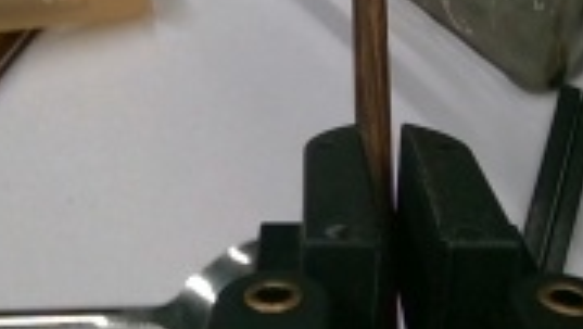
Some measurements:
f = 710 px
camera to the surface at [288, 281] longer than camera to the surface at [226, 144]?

no

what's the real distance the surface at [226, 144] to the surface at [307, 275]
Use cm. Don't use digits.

fifteen centimetres

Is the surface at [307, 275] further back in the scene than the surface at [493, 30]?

no

